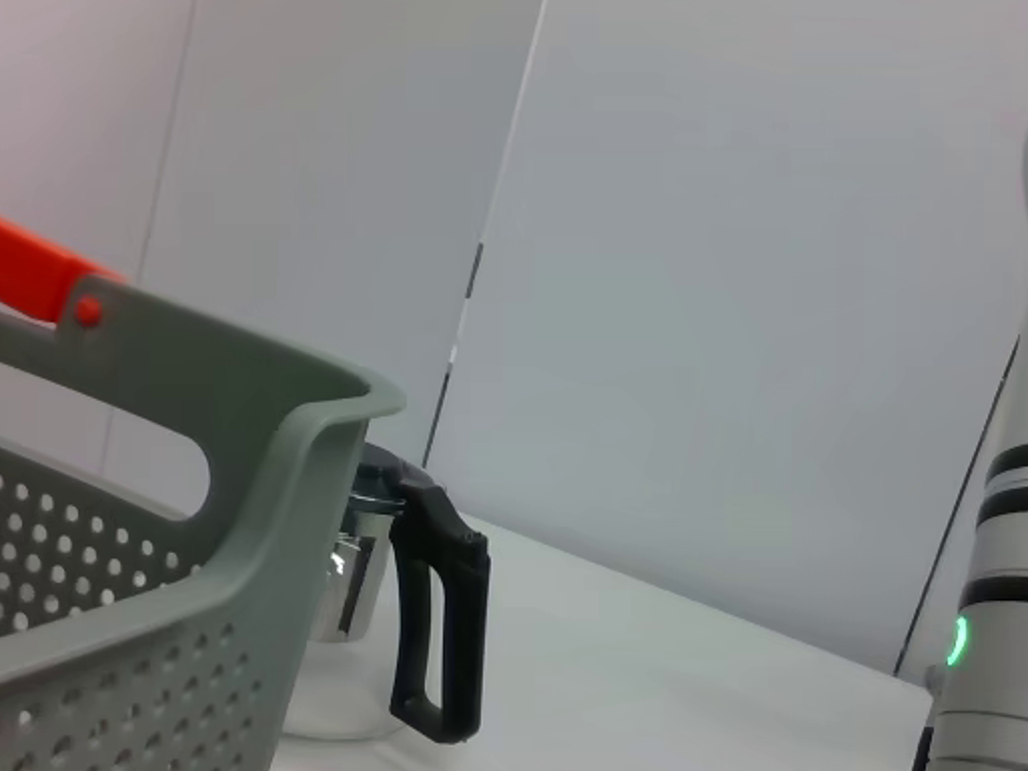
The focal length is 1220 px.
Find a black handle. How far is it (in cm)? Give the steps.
Location: (429, 537)
Opposite edges: (440, 487), (440, 741)
Span in pixels = 741 - 487 = 254 px
True span ≈ 10.9 cm
Distance from the camera = focal length · true span / span in pixels = 1220 · 10.9 / 254 = 52.4 cm
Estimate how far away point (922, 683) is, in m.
0.877
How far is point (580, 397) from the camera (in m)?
0.915
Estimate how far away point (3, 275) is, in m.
0.366
